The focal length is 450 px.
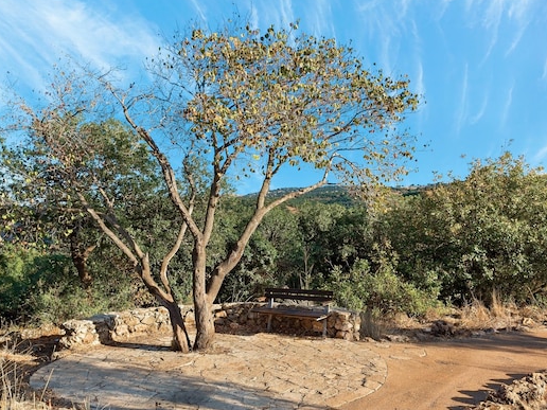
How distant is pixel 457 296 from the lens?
477 inches

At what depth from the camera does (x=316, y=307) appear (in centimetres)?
945

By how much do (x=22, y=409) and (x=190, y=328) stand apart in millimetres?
5924

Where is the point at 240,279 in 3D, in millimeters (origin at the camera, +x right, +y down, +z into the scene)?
(-1120, 2479, 15031)

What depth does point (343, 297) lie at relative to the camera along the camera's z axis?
10.2m

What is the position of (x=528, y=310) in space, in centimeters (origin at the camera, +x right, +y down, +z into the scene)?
(609, 253, 1084)

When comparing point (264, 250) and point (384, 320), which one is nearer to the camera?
point (384, 320)

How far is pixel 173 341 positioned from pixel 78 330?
171 cm

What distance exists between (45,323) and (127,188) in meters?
3.44

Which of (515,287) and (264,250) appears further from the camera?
(264,250)

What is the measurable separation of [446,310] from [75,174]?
338 inches

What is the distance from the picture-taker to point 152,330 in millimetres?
9259

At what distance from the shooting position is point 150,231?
11350mm

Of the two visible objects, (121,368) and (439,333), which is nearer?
(121,368)

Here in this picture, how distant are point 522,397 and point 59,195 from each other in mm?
7508

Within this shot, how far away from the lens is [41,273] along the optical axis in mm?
11357

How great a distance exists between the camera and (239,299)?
14792 mm

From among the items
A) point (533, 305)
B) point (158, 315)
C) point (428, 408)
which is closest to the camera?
point (428, 408)

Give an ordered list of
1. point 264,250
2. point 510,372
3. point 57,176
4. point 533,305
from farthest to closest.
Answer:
point 264,250, point 533,305, point 57,176, point 510,372

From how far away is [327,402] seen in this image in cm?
512

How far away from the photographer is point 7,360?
681 centimetres

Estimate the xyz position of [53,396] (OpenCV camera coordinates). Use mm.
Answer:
(-2559, 2231, 5190)

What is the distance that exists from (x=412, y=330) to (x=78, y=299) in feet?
24.5
